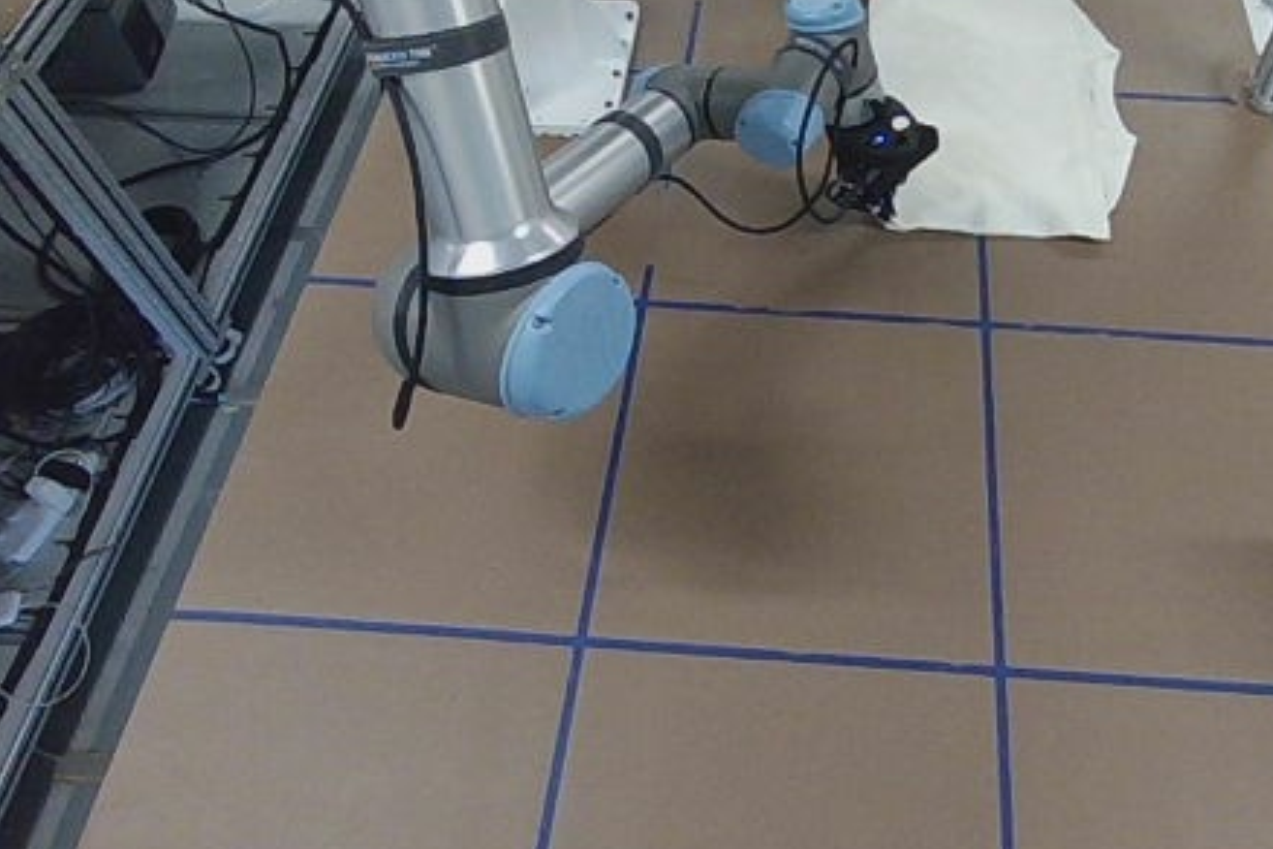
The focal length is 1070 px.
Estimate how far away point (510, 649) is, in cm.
102.3
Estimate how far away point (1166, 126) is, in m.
1.44
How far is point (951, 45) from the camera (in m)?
1.50
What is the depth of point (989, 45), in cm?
151.5
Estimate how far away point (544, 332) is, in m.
0.72
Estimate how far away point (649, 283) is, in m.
1.27
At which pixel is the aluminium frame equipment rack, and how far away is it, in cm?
(88, 242), 181.1 cm
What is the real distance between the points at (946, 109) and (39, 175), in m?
1.40
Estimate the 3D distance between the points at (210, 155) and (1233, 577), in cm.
230.8
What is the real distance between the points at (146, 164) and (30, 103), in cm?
85.1
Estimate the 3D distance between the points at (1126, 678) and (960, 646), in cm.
15.5
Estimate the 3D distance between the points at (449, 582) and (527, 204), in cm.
49.4
